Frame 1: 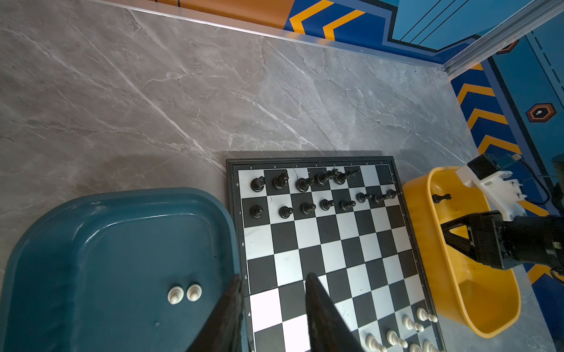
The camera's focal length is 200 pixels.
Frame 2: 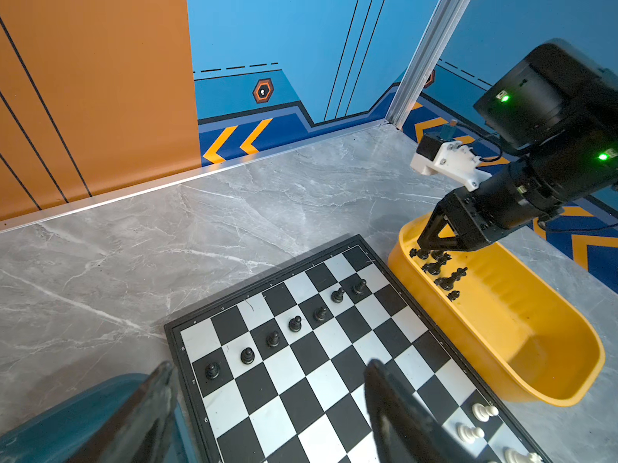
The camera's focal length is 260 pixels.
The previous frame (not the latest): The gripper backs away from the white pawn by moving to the left.
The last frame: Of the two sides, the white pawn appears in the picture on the right.
